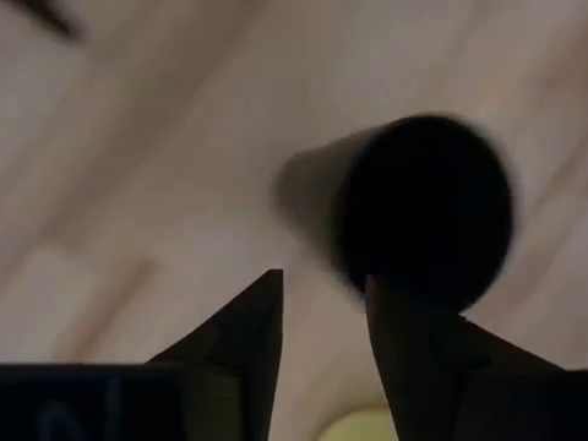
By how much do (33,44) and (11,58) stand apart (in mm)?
14

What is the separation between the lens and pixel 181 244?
0.817ft

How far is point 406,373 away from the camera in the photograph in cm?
7.9

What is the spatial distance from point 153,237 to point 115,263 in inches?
1.10

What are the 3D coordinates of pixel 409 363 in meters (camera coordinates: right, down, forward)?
(0.023, 0.028, 0.077)

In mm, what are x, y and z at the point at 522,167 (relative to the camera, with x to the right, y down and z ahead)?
(174, -41, 301)

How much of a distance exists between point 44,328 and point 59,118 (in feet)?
0.41

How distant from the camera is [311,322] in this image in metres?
0.28

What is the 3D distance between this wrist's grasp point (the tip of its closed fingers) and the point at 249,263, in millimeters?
157

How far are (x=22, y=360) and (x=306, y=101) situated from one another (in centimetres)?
23.6

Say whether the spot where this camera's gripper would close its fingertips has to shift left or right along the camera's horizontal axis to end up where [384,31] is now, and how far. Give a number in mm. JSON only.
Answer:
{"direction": "right", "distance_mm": 49}

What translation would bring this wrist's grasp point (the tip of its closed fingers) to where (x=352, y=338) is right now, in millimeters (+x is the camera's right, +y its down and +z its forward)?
(32, 65, 176)

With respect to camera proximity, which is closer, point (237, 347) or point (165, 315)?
point (237, 347)

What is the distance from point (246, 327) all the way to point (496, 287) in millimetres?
294

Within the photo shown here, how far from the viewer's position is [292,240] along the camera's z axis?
0.27 m

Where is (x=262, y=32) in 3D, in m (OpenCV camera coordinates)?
(-0.019, -0.115, 0.244)

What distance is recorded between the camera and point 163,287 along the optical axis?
25.0 centimetres

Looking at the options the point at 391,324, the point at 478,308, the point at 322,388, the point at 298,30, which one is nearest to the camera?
the point at 391,324

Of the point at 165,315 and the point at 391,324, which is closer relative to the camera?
the point at 391,324

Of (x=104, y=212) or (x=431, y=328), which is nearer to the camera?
(x=431, y=328)

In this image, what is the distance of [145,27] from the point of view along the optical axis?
0.23m

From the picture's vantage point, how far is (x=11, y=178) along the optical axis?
8.75 inches

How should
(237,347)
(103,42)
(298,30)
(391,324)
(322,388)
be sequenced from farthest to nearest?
(322,388) > (298,30) > (103,42) > (391,324) > (237,347)

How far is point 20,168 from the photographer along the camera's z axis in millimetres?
223

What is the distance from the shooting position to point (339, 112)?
0.859 ft

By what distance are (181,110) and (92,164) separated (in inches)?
2.40

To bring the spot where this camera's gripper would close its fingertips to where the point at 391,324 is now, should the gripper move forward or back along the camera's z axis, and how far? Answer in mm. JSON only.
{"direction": "back", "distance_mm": 24}
